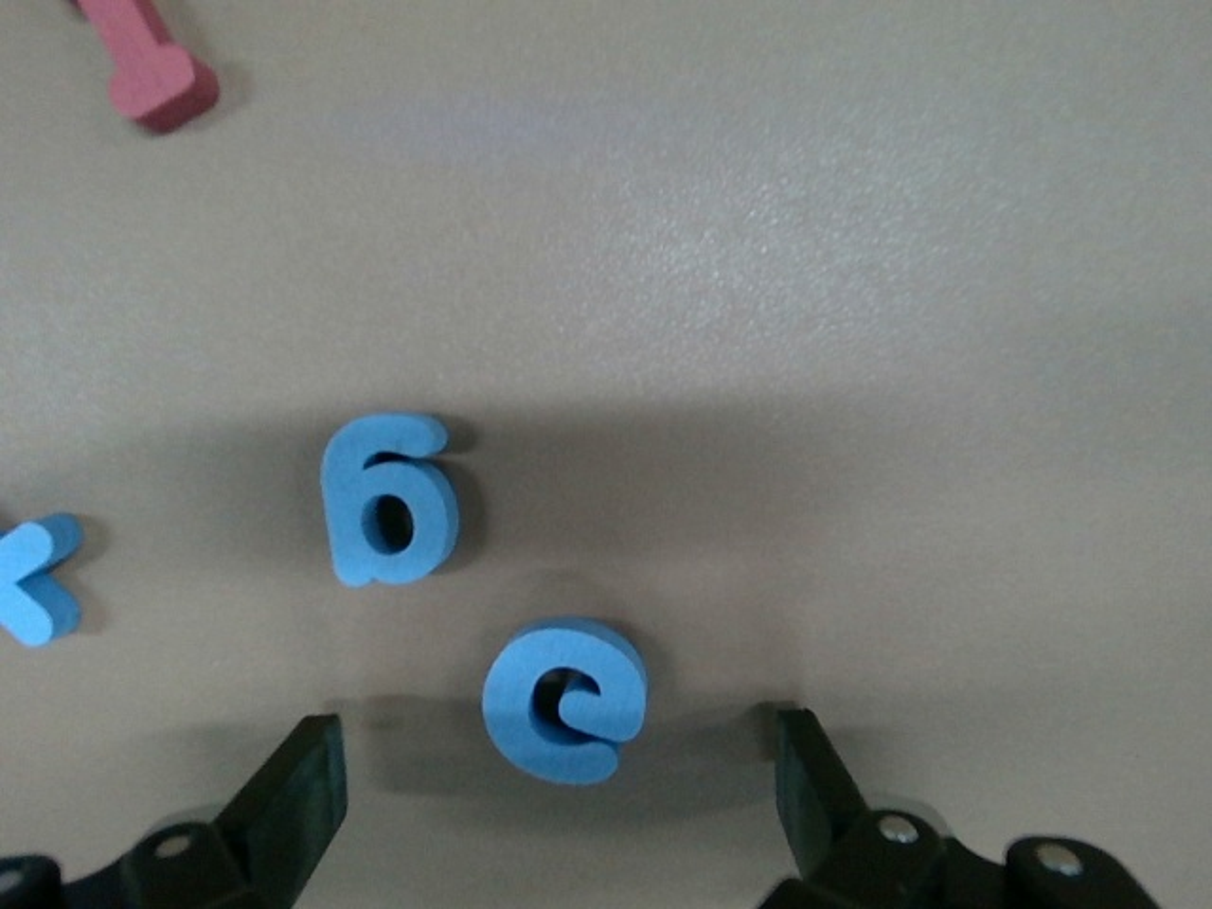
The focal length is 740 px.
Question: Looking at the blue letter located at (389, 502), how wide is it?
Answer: Around 2.4 centimeters across.

